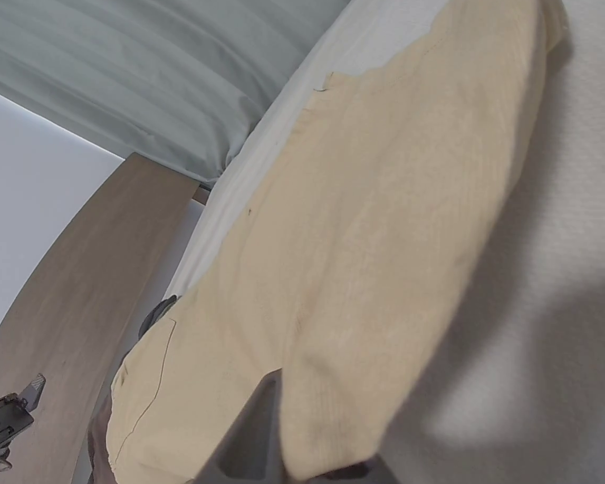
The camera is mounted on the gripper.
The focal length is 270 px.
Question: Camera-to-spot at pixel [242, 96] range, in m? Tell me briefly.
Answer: It's roughly 0.994 m from the lens.

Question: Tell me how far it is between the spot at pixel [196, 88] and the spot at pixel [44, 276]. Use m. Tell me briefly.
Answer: It's about 0.927 m.

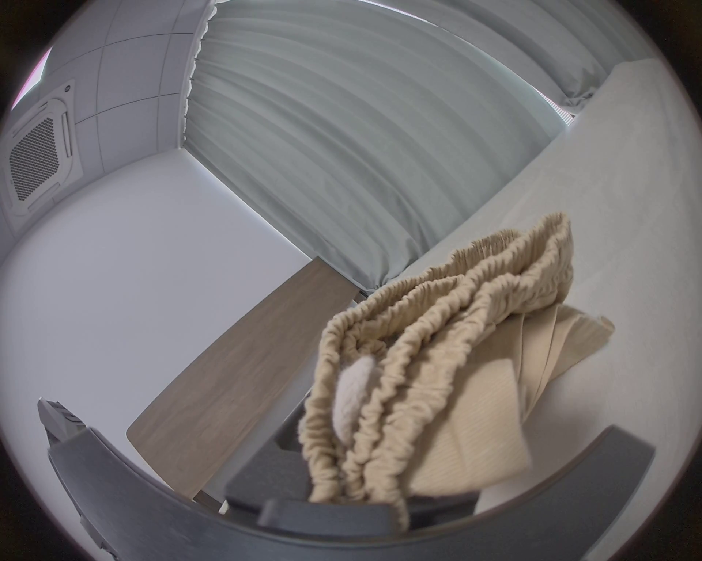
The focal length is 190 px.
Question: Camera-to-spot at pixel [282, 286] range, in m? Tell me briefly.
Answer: It's roughly 1.085 m from the lens.

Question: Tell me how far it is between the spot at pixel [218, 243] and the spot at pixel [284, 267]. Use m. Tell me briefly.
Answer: It's about 0.473 m.

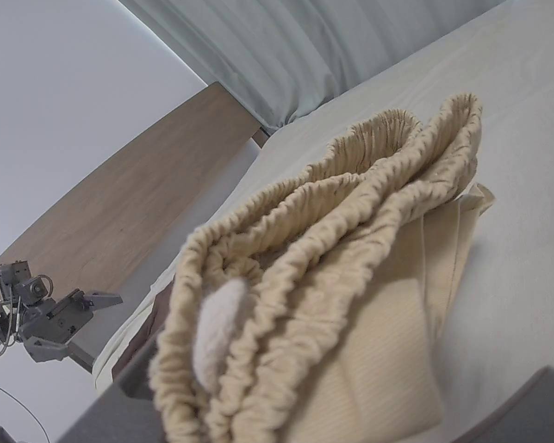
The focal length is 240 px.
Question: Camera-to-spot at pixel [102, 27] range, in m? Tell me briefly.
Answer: It's roughly 0.822 m from the lens.

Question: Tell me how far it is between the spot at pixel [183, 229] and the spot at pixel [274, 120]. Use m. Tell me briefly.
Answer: It's about 0.811 m.

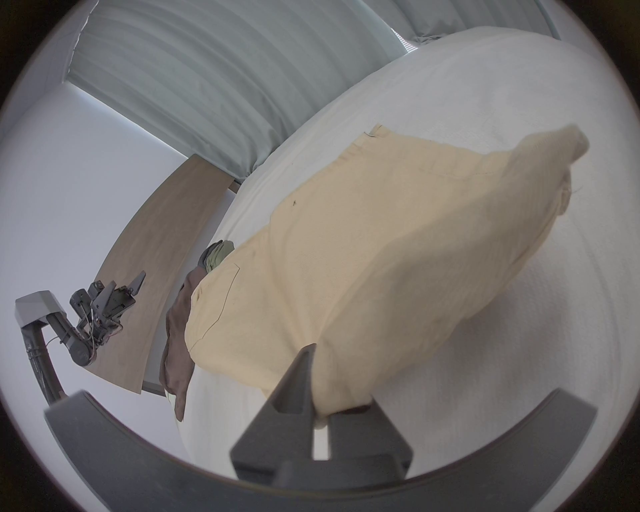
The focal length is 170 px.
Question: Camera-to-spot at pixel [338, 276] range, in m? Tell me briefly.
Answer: It's roughly 0.128 m from the lens.

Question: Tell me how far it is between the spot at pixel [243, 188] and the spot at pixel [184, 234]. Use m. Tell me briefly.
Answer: It's about 0.458 m.

